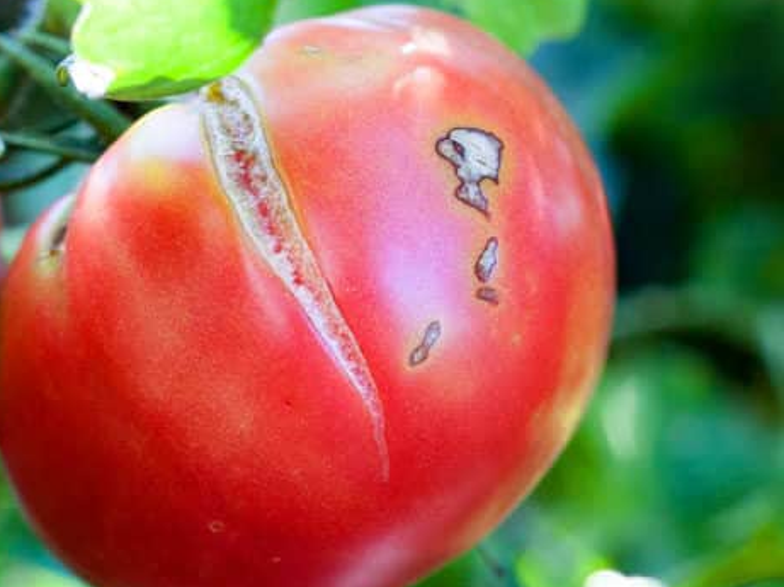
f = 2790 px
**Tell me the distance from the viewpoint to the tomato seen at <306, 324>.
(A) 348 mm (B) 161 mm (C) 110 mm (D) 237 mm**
A

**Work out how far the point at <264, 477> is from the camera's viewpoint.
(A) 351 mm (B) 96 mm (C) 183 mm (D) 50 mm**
A

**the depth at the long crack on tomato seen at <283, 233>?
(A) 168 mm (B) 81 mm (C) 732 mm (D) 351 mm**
D

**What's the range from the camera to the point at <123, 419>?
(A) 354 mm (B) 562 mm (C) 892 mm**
A

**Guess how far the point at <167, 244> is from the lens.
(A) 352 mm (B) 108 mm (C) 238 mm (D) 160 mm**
A

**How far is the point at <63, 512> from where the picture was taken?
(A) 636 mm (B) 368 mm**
B

